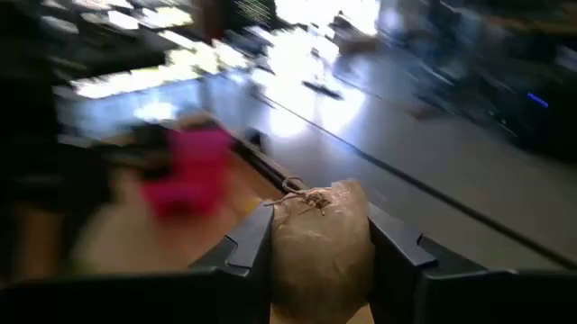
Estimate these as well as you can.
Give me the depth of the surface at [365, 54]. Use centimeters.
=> 441 centimetres
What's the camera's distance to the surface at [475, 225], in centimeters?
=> 163 centimetres
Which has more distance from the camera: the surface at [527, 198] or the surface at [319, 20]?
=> the surface at [319, 20]
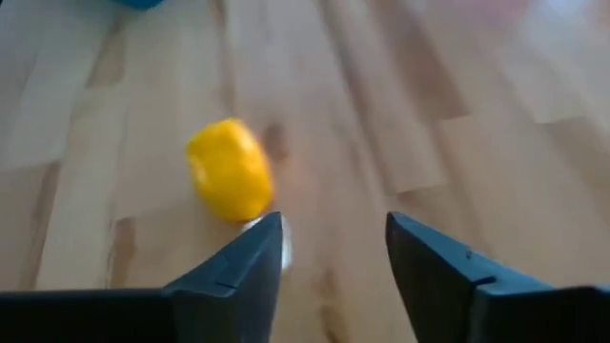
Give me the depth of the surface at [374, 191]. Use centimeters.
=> 21 centimetres
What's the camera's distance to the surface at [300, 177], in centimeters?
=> 21 centimetres
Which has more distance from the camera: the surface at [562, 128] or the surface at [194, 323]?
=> the surface at [562, 128]
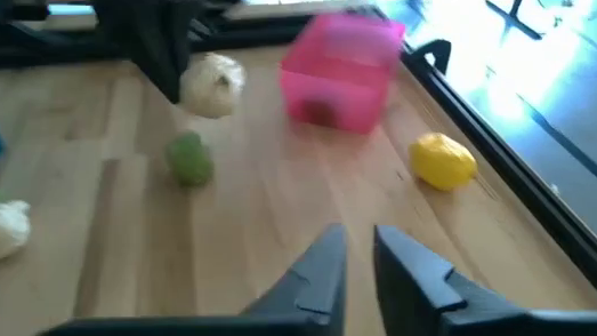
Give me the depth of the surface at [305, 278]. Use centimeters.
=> 7 centimetres
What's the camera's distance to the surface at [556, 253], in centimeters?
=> 31 centimetres
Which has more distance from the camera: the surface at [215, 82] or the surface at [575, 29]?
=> the surface at [575, 29]
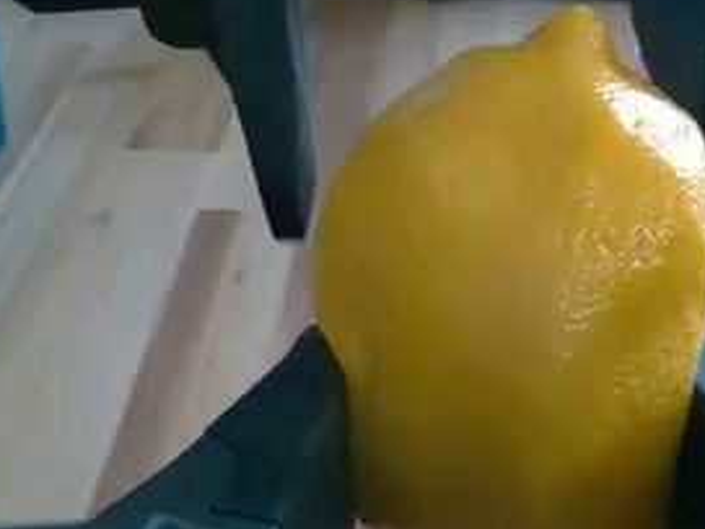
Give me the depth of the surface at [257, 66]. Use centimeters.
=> 11 centimetres
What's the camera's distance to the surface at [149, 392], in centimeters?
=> 30 centimetres
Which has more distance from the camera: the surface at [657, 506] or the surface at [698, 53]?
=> the surface at [698, 53]
